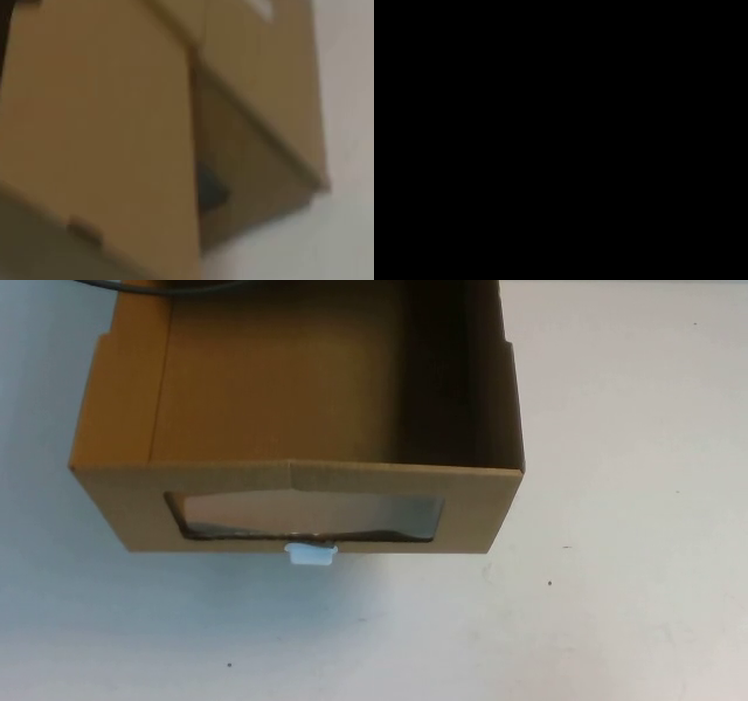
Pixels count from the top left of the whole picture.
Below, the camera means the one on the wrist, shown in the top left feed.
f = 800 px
Operator: What's the camera's distance to the shoe box at (33, 155)? In centimetres, please.
Robot: 31.1 centimetres
Operator: What's the camera's distance to the point at (339, 35)? In centimetres, please.
Robot: 61.1 centimetres
Operator: What's the camera's distance to the point at (259, 140)? In centimetres, please.
Robot: 47.3 centimetres
Operator: What's the camera's distance to the point at (103, 225)? In centimetres, please.
Robot: 32.9 centimetres
Operator: What's the camera's distance to the point at (103, 135)? In centimetres, please.
Robot: 35.3 centimetres
Operator: What's the camera's distance to the point at (354, 185)? In centimetres, please.
Robot: 49.6 centimetres
Operator: Are the camera and the point at (73, 245) separated by more than 20 centimetres?
Robot: Yes
Operator: Give me the depth of the point at (91, 106). In centimetres, please.
Robot: 35.4 centimetres
